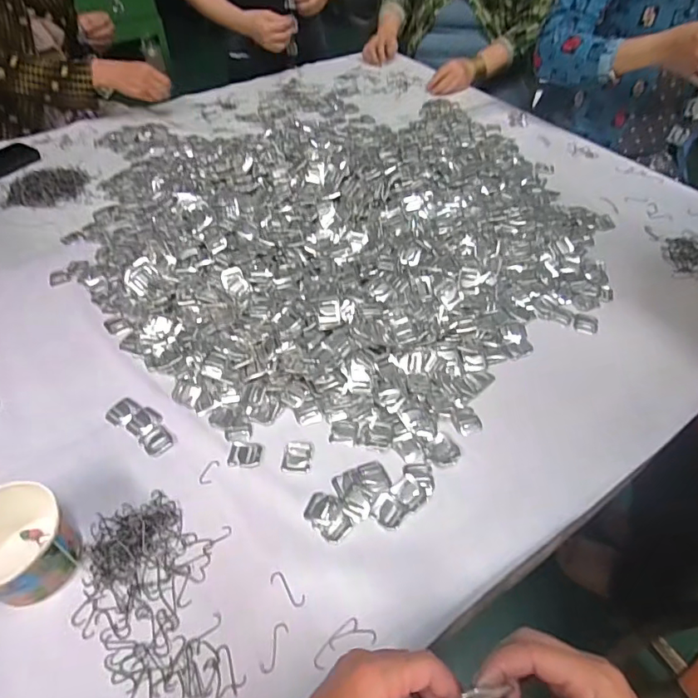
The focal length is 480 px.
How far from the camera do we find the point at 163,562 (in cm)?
46.0

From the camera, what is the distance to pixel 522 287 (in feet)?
2.301

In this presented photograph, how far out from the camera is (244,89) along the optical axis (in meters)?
1.192

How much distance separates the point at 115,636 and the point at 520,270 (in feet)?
2.153

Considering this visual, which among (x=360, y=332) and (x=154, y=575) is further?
(x=360, y=332)

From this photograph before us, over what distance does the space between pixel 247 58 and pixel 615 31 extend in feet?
3.046

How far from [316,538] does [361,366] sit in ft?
0.655

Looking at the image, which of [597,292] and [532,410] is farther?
[597,292]

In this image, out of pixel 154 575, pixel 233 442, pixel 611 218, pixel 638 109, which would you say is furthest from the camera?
pixel 638 109

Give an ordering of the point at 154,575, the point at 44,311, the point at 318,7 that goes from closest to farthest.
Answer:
1. the point at 154,575
2. the point at 44,311
3. the point at 318,7

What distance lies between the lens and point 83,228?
81.3cm

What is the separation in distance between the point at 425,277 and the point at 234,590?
1.405 feet

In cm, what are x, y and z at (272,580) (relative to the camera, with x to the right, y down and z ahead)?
(-7.1, 21.4, 44.6)

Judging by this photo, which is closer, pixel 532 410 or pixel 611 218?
pixel 532 410

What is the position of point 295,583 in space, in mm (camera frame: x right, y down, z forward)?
(-49, 216, 444)

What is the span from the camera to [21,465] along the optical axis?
529 millimetres

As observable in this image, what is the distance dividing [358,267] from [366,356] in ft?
0.489

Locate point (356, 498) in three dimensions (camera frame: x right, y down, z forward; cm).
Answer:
(0.8, 15.6, 50.0)

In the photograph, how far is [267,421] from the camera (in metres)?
0.562

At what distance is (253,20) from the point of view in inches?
44.75

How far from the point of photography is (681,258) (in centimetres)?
75.6

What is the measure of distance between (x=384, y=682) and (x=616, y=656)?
3.580 feet

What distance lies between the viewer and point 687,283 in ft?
2.351
